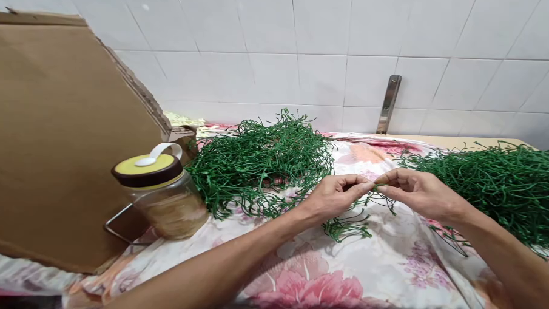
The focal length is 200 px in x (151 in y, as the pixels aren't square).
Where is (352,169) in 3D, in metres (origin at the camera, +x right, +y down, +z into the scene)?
(0.198, 0.052, 0.475)

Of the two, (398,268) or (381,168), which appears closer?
(398,268)

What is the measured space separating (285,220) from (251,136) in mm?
302

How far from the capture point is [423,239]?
0.897ft

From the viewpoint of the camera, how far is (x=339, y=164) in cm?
50.0

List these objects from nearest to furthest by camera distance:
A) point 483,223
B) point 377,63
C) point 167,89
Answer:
point 483,223, point 377,63, point 167,89

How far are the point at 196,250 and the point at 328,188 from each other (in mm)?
249

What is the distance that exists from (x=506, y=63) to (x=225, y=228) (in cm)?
88.1

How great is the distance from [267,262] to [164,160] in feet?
0.789

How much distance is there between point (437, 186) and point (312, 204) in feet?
0.583

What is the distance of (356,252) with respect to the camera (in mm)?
286

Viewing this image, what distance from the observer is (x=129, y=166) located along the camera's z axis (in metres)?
0.304

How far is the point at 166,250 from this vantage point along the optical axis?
37.2 cm

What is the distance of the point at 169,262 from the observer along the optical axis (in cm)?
35.4

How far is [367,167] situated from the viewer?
0.471 m

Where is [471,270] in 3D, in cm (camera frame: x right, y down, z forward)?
(27.6, 22.3, 21.7)

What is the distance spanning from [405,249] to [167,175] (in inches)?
14.82

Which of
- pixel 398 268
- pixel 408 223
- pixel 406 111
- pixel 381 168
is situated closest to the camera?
pixel 398 268

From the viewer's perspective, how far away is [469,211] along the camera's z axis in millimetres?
186

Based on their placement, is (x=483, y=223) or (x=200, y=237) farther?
(x=200, y=237)

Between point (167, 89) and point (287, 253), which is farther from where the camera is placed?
point (167, 89)

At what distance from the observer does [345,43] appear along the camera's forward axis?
1.656 ft

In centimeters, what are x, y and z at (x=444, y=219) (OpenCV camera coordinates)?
(21.2, 11.0, 20.1)
